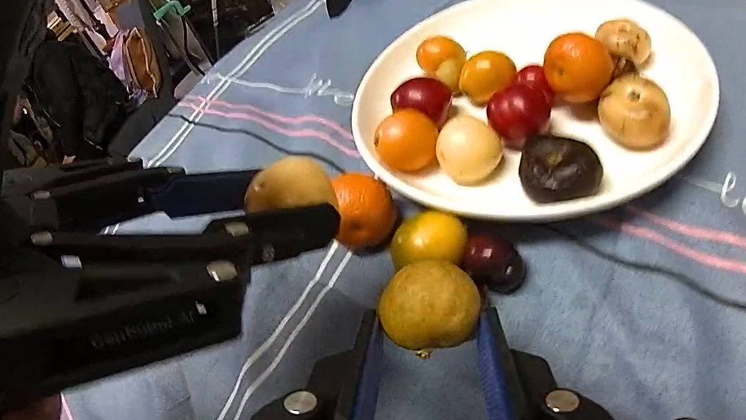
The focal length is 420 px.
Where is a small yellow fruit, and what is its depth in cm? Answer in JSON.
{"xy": [430, 304], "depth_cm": 11.0}
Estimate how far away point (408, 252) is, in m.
0.212
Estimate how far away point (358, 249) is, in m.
0.262
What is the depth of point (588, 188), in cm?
20.8
